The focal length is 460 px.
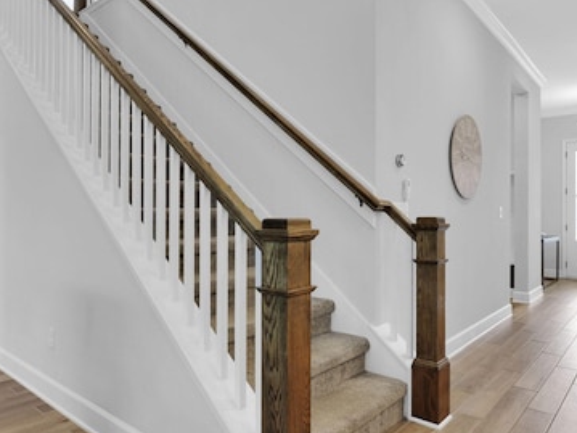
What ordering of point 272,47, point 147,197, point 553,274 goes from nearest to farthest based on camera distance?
point 147,197, point 272,47, point 553,274

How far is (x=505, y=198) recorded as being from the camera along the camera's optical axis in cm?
457

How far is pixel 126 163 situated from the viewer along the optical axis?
2273mm

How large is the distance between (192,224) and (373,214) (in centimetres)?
114

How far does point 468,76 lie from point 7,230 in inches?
147

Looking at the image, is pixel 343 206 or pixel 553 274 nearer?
pixel 343 206

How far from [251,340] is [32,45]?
2440 millimetres

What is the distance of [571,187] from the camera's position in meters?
7.60

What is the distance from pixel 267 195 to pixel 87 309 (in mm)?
1244

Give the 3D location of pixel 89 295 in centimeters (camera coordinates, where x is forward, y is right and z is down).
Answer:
(241, -99, 39)

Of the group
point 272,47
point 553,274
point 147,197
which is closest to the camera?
point 147,197

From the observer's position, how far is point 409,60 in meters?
2.99

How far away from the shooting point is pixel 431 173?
327 cm

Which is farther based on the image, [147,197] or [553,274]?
[553,274]

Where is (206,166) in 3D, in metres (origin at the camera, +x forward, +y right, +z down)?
(1.75, -0.30, -0.19)

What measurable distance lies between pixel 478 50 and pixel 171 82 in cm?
267

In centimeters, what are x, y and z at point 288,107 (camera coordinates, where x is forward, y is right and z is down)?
(298, 1, -70)

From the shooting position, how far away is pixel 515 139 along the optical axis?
554 cm

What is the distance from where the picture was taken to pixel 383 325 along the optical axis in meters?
2.64

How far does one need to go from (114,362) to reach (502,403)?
2091 millimetres

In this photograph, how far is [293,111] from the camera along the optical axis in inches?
117

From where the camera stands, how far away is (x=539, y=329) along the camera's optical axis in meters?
4.15
